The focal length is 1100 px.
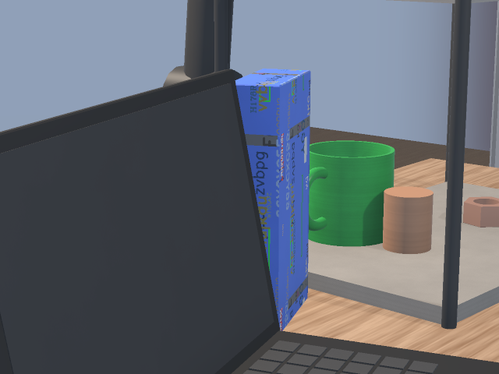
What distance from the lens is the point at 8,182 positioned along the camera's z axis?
510mm

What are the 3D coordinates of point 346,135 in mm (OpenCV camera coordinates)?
(573, -301, 6480)

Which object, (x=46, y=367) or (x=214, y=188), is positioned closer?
(x=46, y=367)

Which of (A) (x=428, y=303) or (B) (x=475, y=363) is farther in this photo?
(A) (x=428, y=303)

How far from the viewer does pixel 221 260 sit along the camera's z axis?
705mm

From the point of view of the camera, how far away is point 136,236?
61.1 cm

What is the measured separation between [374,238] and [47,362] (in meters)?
0.506

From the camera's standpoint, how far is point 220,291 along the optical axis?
2.291 ft

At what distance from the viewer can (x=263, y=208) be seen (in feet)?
2.554

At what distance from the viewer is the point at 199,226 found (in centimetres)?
68.1

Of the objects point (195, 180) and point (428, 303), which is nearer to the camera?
point (195, 180)

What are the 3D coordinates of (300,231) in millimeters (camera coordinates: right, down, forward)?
(39, 34, 843)

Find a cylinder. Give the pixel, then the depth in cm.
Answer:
[408,220], 94.9 cm

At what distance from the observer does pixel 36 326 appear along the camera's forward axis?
20.38 inches

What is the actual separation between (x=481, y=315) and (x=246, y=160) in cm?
23.2

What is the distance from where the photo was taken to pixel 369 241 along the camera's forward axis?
38.62 inches

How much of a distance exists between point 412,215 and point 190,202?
1.072ft

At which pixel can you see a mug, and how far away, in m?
[348, 192], 0.967 m

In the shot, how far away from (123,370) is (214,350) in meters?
0.109
